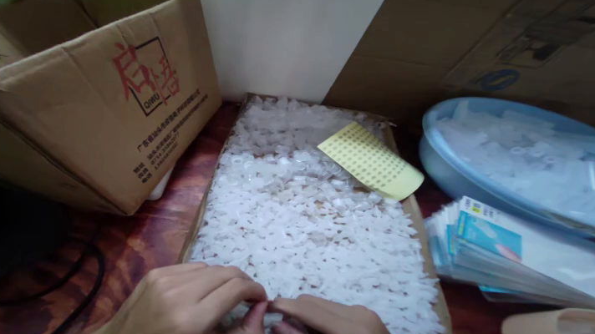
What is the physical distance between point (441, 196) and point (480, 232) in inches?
5.76

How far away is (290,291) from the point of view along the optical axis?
0.27 metres

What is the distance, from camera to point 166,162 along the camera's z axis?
0.971ft

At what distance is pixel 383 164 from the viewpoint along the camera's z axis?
1.393 feet

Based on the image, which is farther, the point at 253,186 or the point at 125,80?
the point at 253,186

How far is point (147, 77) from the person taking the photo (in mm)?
231

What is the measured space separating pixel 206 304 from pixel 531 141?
0.59 metres

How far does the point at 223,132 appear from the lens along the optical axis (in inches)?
17.76

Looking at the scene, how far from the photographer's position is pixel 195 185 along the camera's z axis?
1.158 feet

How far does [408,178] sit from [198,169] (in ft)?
1.04

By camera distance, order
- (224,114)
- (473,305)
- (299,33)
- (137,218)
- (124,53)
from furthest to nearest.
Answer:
(224,114) > (299,33) > (473,305) > (137,218) > (124,53)

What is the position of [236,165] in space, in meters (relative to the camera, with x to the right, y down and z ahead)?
(-0.091, -0.002, 0.370)

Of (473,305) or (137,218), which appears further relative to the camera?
(473,305)

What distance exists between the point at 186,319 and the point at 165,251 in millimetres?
155

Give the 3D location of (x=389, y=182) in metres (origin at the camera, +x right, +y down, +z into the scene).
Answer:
(0.129, 0.031, 0.418)

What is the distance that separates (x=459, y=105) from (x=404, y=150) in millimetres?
149

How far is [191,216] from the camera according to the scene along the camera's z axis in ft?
1.03

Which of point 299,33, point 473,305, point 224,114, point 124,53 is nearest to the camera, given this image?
point 124,53

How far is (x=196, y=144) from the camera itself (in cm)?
41.4

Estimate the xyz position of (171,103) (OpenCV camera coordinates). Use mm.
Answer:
(-146, -99, 280)

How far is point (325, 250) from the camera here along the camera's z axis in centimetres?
32.2

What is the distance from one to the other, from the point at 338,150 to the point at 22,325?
1.440 ft

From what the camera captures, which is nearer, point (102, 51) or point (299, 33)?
point (102, 51)
